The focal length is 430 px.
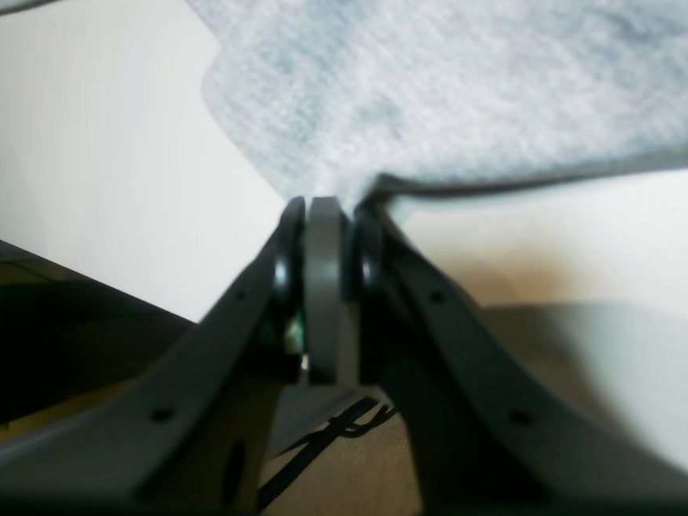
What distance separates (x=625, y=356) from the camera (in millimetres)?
88

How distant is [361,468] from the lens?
1.075 metres

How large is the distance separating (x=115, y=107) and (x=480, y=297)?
6.16 inches

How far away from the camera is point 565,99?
88 millimetres

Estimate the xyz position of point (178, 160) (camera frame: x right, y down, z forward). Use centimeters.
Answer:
(-5.9, -3.5, 15.4)

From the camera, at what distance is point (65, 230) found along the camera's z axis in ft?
0.679

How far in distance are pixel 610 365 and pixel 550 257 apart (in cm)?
2.5

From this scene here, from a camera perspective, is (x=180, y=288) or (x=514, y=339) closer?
(x=514, y=339)

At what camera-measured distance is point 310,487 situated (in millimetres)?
1188

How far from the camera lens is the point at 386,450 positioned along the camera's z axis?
1.023 meters

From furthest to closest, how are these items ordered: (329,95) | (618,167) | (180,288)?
(180,288), (329,95), (618,167)

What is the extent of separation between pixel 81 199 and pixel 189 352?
161mm

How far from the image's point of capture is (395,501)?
1029mm

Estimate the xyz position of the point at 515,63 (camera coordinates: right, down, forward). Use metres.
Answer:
(0.037, -0.042, 0.094)

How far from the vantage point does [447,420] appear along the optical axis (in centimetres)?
6.8

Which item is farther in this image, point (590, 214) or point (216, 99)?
point (216, 99)

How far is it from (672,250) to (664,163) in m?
0.016

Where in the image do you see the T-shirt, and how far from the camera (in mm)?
[504, 80], 95 mm
